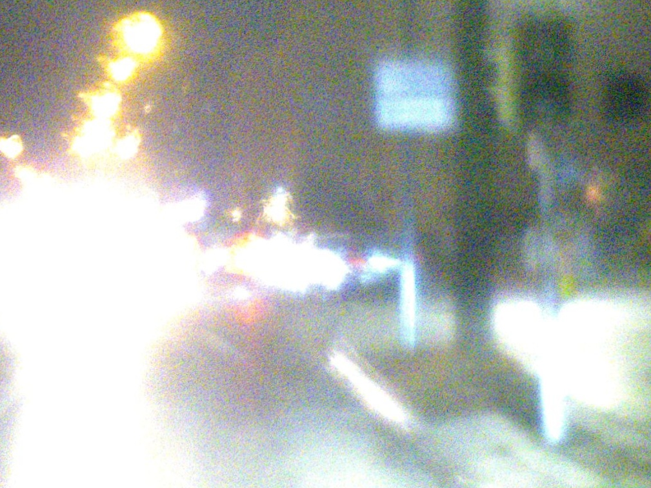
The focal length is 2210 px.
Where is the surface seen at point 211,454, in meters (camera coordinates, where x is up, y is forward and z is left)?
(-1.44, 15.15, 0.78)

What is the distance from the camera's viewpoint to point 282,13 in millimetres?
25189

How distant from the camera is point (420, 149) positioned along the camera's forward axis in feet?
83.0

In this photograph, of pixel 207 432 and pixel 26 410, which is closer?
pixel 207 432

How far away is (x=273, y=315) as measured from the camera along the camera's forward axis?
2531 cm

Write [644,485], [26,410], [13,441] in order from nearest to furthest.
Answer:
[644,485] < [13,441] < [26,410]

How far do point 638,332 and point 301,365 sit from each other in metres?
3.80

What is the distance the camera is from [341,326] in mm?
25386

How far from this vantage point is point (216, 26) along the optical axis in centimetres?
2517

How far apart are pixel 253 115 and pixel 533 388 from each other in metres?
8.01

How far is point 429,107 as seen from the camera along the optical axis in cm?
2524

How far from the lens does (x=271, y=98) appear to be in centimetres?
2536

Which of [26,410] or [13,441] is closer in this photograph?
[13,441]

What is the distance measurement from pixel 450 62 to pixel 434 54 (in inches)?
7.8

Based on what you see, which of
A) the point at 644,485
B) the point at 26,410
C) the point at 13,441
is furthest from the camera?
the point at 26,410

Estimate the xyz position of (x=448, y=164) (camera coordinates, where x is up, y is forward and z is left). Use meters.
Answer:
(0.90, 25.26, -1.39)

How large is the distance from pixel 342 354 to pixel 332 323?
0.36m

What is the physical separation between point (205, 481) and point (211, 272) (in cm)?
3774

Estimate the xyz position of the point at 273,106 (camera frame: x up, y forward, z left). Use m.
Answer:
(1.57, 25.37, 0.60)

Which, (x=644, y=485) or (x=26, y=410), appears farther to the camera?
(x=26, y=410)

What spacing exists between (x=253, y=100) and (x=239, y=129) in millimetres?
380

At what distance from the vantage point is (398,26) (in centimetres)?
2521

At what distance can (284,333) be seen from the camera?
25198 mm
